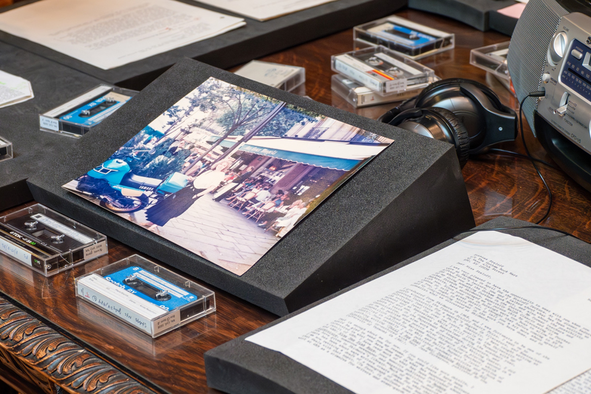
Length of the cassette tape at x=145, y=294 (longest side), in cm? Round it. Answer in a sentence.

The overall length of the cassette tape at x=145, y=294 works out to 12 cm.

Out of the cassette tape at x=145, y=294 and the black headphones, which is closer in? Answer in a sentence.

Weighing the cassette tape at x=145, y=294 against the black headphones for camera distance, the nearer is the cassette tape.

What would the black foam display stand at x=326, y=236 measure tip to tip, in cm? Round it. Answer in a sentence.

The physical length of the black foam display stand at x=326, y=236 comes to roughly 40 cm.

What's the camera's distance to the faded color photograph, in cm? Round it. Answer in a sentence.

The distance between the lens and the faded color photograph is 92 cm.

